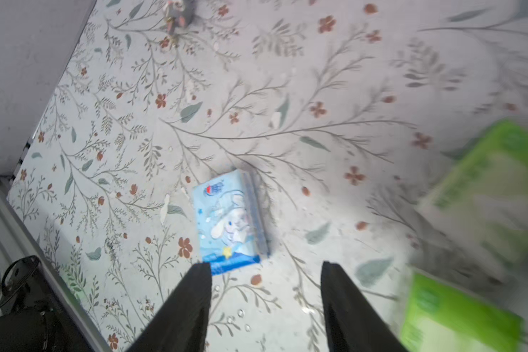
Relative to the camera, the light blue pack at column 233, row 246 sits at a depth of 0.19 m.
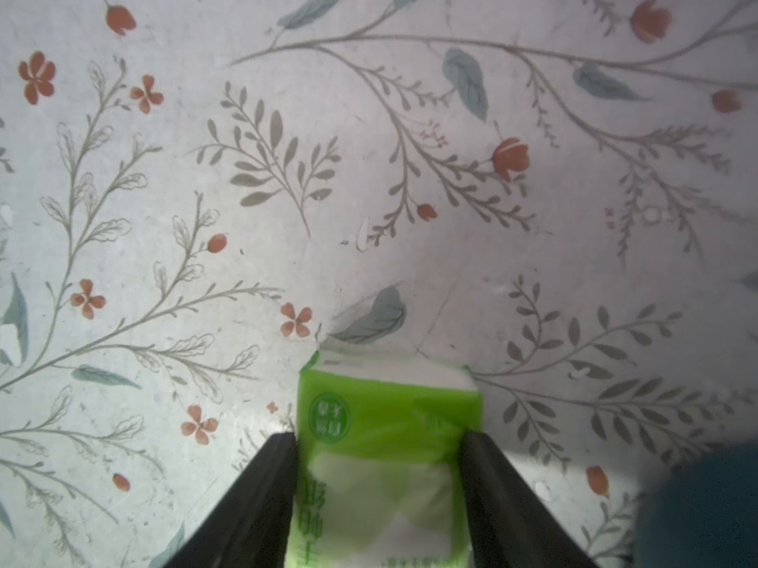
Relative to the camera, the green pack at column 380, row 498 sits at a depth of 0.09 m.
